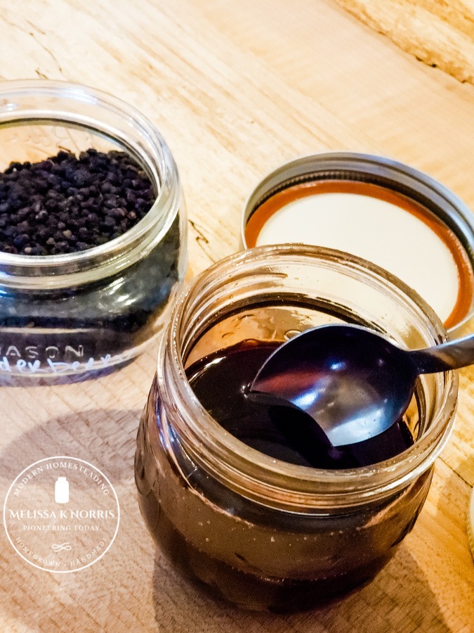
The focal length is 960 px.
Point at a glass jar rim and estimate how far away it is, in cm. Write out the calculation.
Position in the image: (277, 472)
Opposite edges: (170, 326), (412, 478)
Apparent size = sqrt((412 - 170)^2 + (478 - 326)^2) = 286 px
Actual size: about 7.8 cm
Distance from the camera = focal length * actual size / apparent size = 960 * 7.8 / 286 = 26.2 cm
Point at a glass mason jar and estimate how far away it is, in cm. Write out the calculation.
Position in the image: (255, 489)
Opposite edges: (255, 608), (312, 247)
Apparent size = sqrt((312 - 255)^2 + (608 - 247)^2) = 365 px
Actual size: about 10.7 cm
Distance from the camera = focal length * actual size / apparent size = 960 * 10.7 / 365 = 28.1 cm
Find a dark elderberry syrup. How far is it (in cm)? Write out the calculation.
Position in the image: (279, 421)
Opposite edges: (188, 368), (378, 461)
Apparent size = sqrt((378 - 188)^2 + (461 - 368)^2) = 212 px
Actual size: about 6.6 cm
Distance from the camera = focal length * actual size / apparent size = 960 * 6.6 / 212 = 29.9 cm
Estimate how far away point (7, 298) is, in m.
0.350
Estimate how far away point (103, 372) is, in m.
0.383
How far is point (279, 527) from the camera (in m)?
0.269
